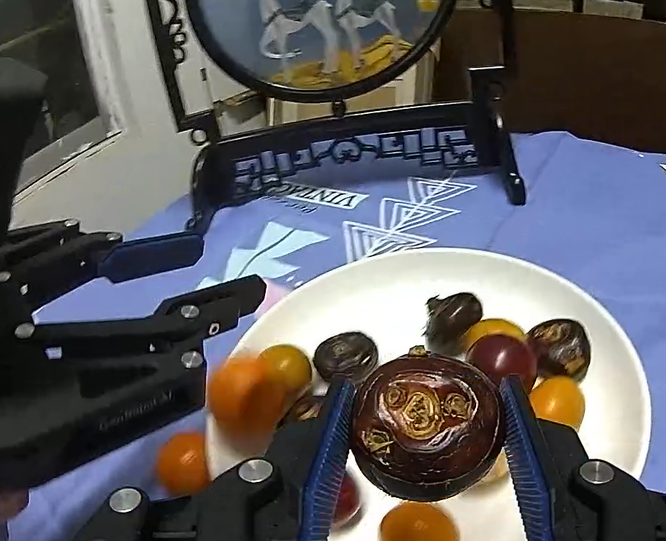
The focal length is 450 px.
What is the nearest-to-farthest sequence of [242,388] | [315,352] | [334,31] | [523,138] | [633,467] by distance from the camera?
[633,467] → [242,388] → [315,352] → [334,31] → [523,138]

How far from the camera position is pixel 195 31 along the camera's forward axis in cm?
45.3

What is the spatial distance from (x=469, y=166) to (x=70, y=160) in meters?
1.234

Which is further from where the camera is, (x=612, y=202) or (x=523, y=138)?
(x=523, y=138)

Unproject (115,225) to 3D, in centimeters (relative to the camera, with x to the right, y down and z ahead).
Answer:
(-71.3, -14.2, 133.1)

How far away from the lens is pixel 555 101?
0.991 m

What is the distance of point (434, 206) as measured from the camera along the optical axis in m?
0.468

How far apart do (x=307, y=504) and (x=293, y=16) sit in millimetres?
480

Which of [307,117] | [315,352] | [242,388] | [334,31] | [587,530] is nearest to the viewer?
[587,530]

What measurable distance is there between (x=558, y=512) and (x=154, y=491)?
0.888 ft

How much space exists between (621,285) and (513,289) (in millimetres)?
98

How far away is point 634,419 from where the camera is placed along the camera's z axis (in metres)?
0.186

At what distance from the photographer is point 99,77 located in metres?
1.201

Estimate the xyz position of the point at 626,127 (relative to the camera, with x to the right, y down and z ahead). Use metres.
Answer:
(0.706, -0.363, 0.893)

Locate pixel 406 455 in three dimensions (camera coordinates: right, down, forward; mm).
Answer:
(16, 44, 99)

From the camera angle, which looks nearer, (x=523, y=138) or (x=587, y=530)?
(x=587, y=530)

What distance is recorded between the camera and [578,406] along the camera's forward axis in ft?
0.654

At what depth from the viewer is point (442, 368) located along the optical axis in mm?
111

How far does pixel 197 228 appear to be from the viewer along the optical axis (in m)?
0.515

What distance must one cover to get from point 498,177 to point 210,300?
428 millimetres

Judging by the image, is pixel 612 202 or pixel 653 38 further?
pixel 653 38

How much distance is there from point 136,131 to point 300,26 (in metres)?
1.072

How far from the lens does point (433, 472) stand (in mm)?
96
